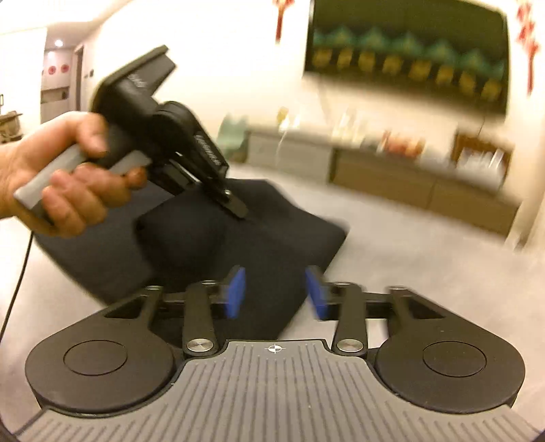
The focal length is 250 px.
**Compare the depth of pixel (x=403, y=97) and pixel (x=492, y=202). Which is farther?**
Comparing how far pixel (x=403, y=97) and pixel (x=492, y=202) are from the camera, the farther is pixel (x=403, y=97).

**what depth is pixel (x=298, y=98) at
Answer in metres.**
Seen from the camera, pixel (x=298, y=98) lies at a depth of 1.66 m.

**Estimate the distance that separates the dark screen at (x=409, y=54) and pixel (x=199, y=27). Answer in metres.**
Measured in 3D, the distance from the dark screen at (x=409, y=54) to pixel (x=199, y=27) is 1.79 m.

